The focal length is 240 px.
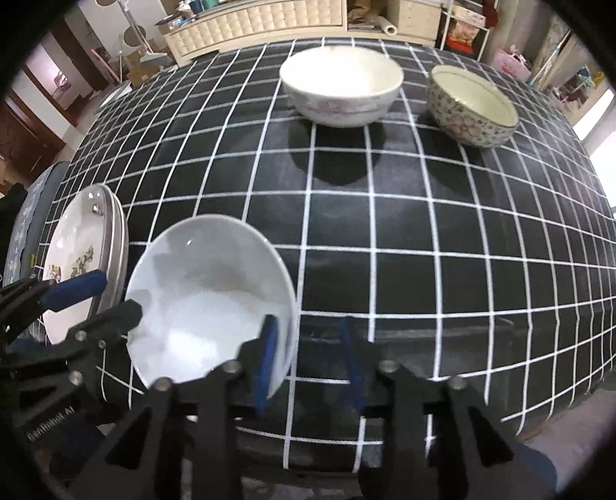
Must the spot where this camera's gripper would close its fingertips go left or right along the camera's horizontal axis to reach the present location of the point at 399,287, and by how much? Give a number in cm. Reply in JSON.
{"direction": "right", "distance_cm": 6.1}

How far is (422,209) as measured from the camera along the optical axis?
167mm

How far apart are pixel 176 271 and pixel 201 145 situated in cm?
15.4

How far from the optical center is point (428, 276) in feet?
0.502

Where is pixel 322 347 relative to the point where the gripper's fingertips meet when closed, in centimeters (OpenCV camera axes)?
(0.8, 2.0, 1.8)

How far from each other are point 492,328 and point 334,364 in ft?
0.416

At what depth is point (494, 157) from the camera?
0.175 meters

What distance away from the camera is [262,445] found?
0.128 meters

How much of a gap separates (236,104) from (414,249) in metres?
0.252

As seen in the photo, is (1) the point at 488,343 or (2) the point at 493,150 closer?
(1) the point at 488,343

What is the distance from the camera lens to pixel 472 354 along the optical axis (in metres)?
0.132

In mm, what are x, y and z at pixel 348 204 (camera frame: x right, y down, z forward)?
(30, -43, 174)

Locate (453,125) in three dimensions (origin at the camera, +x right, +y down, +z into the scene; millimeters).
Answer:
(129, -121, 155)

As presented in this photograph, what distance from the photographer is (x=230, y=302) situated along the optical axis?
0.488 feet

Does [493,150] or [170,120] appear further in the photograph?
[170,120]

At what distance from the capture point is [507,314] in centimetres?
13.6

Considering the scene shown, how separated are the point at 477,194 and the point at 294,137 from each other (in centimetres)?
17.7

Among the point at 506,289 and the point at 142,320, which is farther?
the point at 506,289

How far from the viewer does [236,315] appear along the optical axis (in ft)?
0.481

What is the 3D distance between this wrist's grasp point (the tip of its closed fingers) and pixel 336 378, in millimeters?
46

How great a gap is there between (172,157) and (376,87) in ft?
0.755

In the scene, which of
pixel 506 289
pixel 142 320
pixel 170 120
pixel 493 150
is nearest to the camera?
pixel 142 320

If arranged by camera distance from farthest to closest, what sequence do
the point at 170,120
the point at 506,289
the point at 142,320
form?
1. the point at 170,120
2. the point at 506,289
3. the point at 142,320

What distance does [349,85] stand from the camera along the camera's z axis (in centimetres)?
19.4

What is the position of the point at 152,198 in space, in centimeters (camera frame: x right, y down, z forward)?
(-16.4, -6.6, 20.0)

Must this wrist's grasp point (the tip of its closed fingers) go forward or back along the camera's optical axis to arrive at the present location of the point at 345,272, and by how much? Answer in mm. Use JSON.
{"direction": "forward", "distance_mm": 31}

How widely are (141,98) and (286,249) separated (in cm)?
45.6
